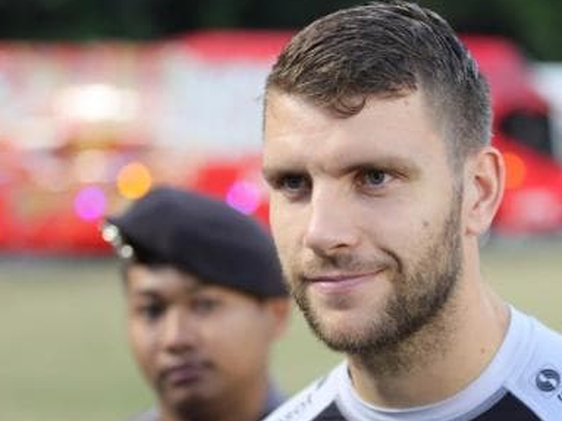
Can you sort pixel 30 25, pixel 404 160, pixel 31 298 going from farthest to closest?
pixel 30 25 > pixel 31 298 > pixel 404 160

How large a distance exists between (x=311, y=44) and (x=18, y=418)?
31.7ft

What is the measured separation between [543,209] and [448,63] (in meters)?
32.1

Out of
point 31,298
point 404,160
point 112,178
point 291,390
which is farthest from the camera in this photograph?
point 112,178

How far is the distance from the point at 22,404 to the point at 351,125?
34.6 ft

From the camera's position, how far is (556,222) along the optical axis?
3448 centimetres

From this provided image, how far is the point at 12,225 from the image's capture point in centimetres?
3040

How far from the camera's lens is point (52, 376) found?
14450mm

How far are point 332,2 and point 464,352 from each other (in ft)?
143

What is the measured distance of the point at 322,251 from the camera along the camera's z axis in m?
2.61

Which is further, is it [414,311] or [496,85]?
[496,85]

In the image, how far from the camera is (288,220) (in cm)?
268

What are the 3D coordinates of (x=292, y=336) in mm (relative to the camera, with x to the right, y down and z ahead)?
(113, 1216, 16973)

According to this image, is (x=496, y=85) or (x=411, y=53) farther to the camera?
(x=496, y=85)

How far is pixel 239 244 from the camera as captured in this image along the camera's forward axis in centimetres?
432

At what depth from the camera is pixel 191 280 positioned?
429 cm

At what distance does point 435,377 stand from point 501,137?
104ft

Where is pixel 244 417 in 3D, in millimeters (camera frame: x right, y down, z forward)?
(-90, 505, 4295)

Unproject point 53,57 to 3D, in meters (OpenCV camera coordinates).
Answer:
(-4.09, -2.74, 31.88)

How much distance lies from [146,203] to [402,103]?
1810mm

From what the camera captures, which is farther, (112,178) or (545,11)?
(545,11)

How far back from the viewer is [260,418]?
4336 mm

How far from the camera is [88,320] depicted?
63.5 feet
